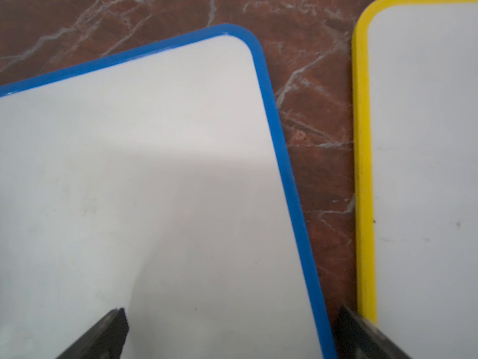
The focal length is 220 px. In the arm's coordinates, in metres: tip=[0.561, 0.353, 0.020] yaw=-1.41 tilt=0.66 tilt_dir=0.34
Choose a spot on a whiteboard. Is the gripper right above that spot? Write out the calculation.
Whiteboard: at (91, 181)
Going straight down, the gripper lands at: (233, 314)
Gap right in the picture ~ -0.076 m
Gap up in the picture ~ 0.058 m
Picture right, in the arm's axes = (cos(yaw), sin(yaw)) = (cos(-1.41), sin(-1.41)) = (0.160, -0.987)
Picture up, in the arm's axes = (-sin(yaw), cos(yaw)) = (0.987, 0.160)
Move = gap right * picture right + gap up * picture up = -0.076 * (0.160, -0.987) + 0.058 * (0.987, 0.160) = (0.045, 0.084) m
Target = tip + move = (0.561, 0.353) + (0.045, 0.084) = (0.606, 0.437) m
Length of the move = sqrt(0.045**2 + 0.084**2) = 0.095 m
Lined up (within 0.02 m)? 0.095 >= 0.02, so no
